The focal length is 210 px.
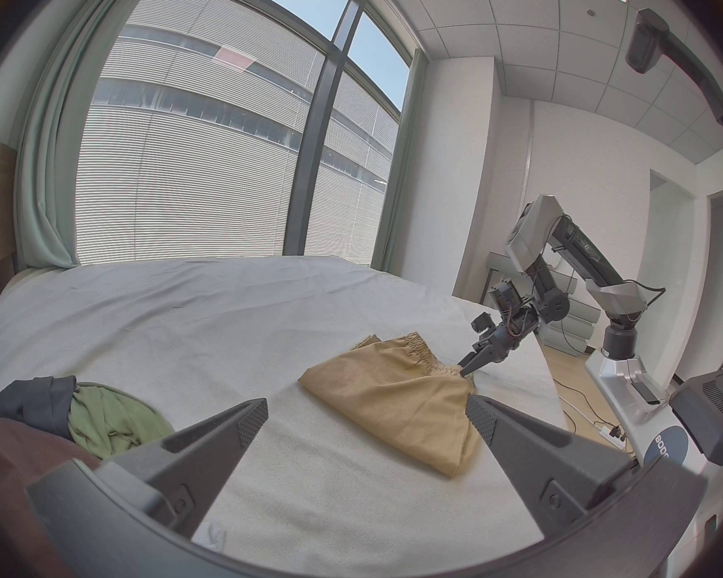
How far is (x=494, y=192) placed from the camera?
2188 millimetres

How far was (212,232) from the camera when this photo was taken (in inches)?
40.77

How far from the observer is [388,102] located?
178.2cm

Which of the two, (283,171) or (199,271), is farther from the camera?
(283,171)

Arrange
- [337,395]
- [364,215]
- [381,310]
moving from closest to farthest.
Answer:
[337,395], [381,310], [364,215]

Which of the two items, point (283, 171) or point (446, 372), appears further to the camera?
point (283, 171)

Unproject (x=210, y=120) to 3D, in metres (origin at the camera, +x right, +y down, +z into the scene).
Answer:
(-0.805, -0.907, 0.803)

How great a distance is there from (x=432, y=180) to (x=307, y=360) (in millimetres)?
2120

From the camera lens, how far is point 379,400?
0.26 metres

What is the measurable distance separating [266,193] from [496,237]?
2.45m

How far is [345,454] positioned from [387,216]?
2059 millimetres

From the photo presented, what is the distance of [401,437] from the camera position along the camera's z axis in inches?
8.68

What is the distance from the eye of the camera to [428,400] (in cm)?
26.7

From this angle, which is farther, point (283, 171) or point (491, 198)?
point (491, 198)

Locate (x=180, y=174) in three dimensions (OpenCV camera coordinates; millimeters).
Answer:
(-909, -582, 788)

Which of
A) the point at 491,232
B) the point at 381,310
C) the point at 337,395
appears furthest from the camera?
the point at 491,232

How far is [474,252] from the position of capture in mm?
2311

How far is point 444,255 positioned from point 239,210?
1772mm

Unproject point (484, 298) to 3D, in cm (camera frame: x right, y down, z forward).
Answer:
(146.9, 11.0, 232.9)

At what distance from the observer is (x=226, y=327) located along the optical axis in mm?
403

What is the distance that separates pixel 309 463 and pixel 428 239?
2.10 meters

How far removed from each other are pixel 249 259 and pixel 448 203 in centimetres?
179.3

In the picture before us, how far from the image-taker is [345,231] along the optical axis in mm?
1864
